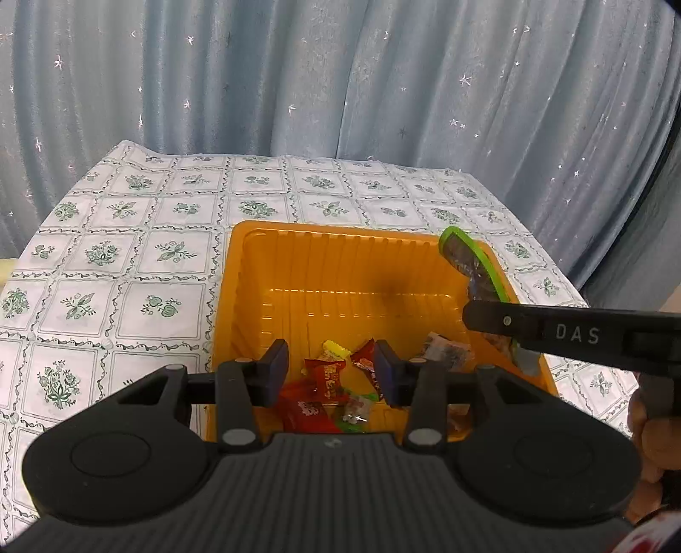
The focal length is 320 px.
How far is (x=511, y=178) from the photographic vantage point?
2.665 feet

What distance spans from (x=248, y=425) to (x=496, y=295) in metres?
0.167

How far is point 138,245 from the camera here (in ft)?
1.077

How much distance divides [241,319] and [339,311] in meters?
0.111

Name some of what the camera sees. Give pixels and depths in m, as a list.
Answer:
- orange bin [238, 297]: 0.233 m

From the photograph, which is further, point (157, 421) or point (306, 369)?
point (306, 369)

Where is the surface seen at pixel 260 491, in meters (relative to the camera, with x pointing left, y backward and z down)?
(0.012, -0.044, 0.039)

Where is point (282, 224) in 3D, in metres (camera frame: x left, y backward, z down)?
(0.046, -0.291, -0.041)

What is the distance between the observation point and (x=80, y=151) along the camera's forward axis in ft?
1.550

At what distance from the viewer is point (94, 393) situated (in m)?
0.199

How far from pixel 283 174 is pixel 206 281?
0.878 ft

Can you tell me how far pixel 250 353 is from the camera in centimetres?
23.9

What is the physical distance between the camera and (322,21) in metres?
0.407

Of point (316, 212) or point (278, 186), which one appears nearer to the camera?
point (316, 212)

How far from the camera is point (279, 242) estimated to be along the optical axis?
0.289 metres

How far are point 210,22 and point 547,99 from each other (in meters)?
0.832

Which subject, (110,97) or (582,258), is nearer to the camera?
(110,97)

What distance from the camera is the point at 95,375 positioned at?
0.209 m
